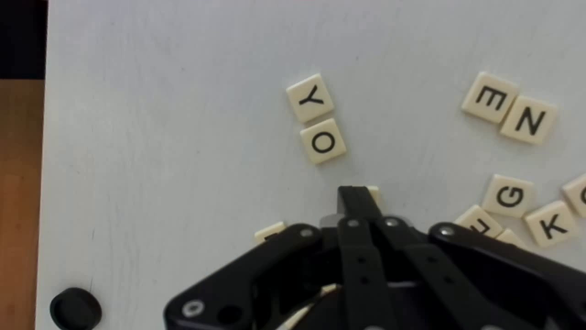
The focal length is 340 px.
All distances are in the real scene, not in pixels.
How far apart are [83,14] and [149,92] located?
50 mm

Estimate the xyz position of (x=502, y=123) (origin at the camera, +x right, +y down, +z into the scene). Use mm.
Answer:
(97, -20, 157)

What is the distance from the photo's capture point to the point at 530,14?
0.146m

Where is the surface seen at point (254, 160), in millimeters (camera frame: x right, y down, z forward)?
(-21, -4, 178)

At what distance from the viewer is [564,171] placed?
0.160 m

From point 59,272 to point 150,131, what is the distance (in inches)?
4.67

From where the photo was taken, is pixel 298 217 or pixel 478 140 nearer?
pixel 478 140

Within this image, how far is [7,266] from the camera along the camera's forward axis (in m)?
1.111

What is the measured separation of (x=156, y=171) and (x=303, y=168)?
0.083 meters

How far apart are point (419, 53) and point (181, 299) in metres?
0.140

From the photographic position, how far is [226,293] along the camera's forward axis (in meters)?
0.090

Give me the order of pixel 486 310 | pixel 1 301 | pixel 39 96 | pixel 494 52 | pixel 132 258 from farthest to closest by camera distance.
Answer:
1. pixel 1 301
2. pixel 39 96
3. pixel 132 258
4. pixel 494 52
5. pixel 486 310

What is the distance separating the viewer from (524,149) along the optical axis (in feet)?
0.523

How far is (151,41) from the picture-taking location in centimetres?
17.1

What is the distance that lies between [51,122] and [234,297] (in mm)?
169

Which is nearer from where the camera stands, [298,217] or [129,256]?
[298,217]

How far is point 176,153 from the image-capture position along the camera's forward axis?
0.603ft

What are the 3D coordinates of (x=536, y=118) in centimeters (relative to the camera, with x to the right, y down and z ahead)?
(10.9, -2.2, 15.2)

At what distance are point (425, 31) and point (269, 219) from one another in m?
0.121

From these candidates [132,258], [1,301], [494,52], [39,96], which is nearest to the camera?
[494,52]

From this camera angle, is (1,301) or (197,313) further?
(1,301)

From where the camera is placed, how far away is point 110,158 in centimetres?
19.1

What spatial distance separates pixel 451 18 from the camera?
15.0cm
